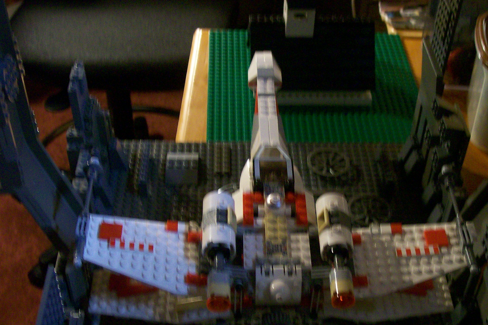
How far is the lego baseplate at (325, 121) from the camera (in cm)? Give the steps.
Edges: (207, 85), (417, 88)
True span ≈ 25.3 cm
Apparent span = √((417 - 207)² + (88 - 85)²) = 210 px
Focal length ≈ 750 px
Depth = focal length · true span / apparent span = 750 · 25.3 / 210 = 90.4 cm
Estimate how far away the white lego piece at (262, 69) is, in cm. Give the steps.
Edges: (255, 52), (255, 87)
True span ≈ 3.5 cm
Apparent span = 87 - 52 = 35 px
Depth = focal length · true span / apparent span = 750 · 3.5 / 35 = 75.0 cm
